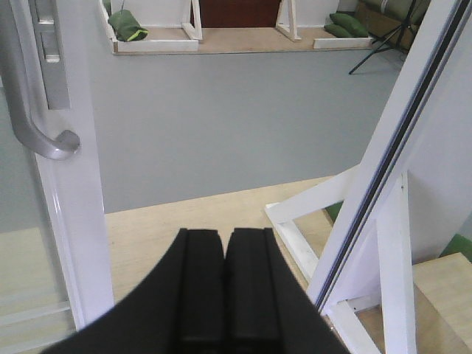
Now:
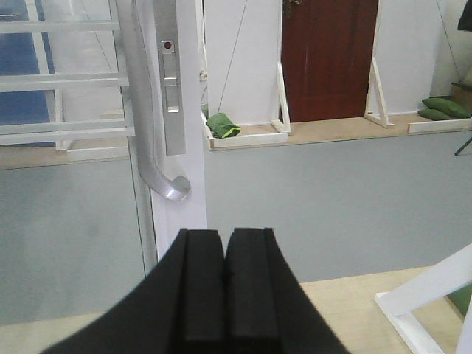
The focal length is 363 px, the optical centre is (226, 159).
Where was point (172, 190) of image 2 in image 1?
[57, 150]
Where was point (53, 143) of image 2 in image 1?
out of view
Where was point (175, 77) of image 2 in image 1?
[52, 22]
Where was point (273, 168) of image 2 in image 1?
[181, 79]
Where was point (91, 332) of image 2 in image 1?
on the gripper
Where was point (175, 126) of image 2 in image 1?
[55, 78]
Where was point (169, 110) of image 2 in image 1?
[47, 59]
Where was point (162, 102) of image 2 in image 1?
[38, 49]
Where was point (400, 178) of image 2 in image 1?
[299, 95]
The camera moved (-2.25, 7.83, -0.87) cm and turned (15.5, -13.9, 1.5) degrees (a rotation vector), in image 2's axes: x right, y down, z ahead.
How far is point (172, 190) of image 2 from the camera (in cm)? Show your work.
Same point in image 1: (57, 150)
Lens distortion: small
Without the rotation = (57, 150) rotated by (-15.5, 13.9, -1.5) degrees = (153, 250)
Shift in y = 250 − 190 = 60 px
Pixels from centre = 250 − 159 = 91 px
Depth = (focal length × move down − pixels from centre × move ahead) ÷ shift = (363 × 7.83 − 91 × (-0.87)) ÷ 60 = (2842.29 − (-79.17)) ÷ 60 = 2921.46 ÷ 60 = 48.7 cm
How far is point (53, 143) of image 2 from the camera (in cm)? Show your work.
Same point in image 1: out of view, so can't triangulate
Depth by eye ≈ 49.4 cm
